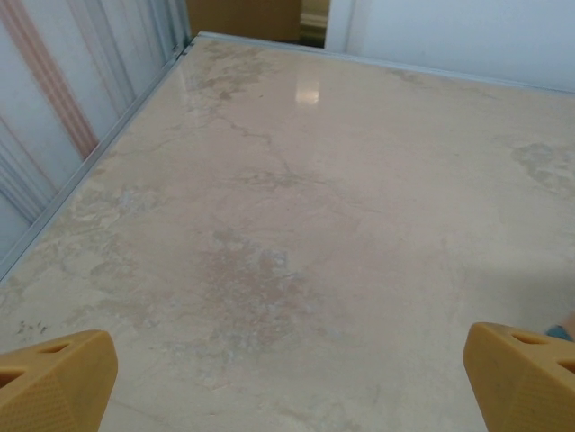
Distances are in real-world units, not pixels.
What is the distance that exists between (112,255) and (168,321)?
3.34 inches

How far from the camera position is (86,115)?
429mm

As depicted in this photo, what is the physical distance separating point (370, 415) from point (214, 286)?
0.152 meters

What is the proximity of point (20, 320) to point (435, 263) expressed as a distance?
347 millimetres

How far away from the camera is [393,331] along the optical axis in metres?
0.279

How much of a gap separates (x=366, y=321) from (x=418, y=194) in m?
0.153

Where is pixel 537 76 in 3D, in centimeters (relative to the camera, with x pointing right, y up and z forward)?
(39.6, 22.0, 55.6)

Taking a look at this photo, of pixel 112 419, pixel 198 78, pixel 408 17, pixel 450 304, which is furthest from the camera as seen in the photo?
pixel 408 17

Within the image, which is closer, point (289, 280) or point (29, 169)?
point (289, 280)

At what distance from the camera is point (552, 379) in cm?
6.5

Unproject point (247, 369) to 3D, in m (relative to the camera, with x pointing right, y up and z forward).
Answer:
(-0.030, -0.113, 0.258)

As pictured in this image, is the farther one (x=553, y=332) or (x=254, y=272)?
(x=254, y=272)

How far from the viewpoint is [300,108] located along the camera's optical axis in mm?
444

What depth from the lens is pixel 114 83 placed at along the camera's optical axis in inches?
18.33

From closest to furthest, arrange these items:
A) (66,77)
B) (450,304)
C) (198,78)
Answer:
(450,304), (66,77), (198,78)

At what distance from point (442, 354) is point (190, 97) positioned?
0.398 metres

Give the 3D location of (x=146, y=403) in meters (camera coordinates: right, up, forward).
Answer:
(-0.098, -0.130, 0.242)

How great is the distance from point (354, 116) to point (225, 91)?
0.170 m

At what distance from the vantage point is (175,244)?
0.318m

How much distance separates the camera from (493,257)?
1.059 ft

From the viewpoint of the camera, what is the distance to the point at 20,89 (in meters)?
0.340

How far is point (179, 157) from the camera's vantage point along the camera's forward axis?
1.261ft

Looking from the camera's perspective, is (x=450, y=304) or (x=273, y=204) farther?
(x=273, y=204)
